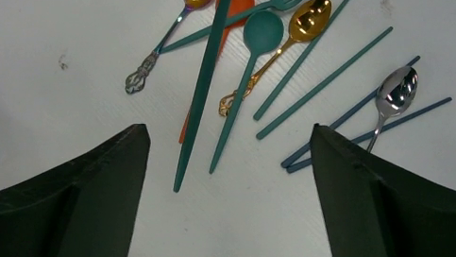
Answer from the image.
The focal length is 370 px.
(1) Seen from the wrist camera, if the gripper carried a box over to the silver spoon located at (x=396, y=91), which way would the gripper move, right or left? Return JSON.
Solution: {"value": "right"}
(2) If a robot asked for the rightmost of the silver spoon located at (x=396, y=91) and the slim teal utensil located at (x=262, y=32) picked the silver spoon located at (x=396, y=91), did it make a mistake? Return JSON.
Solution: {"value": "no"}
